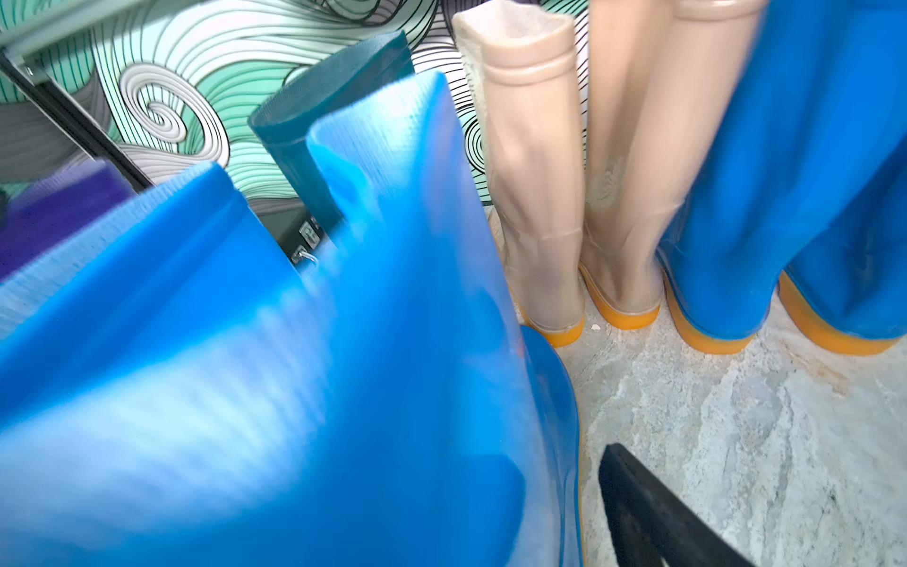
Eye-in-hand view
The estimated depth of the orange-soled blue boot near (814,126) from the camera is 6.1 in.
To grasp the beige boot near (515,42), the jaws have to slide right.
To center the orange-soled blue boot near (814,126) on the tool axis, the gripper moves 6.7 in to the right and 3.2 in up.
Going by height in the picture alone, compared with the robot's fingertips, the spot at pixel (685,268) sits higher.
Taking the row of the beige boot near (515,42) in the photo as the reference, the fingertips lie below it.
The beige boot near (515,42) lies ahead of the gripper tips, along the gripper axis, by 5.2 in.
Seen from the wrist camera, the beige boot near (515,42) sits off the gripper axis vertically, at 4.6 in up.
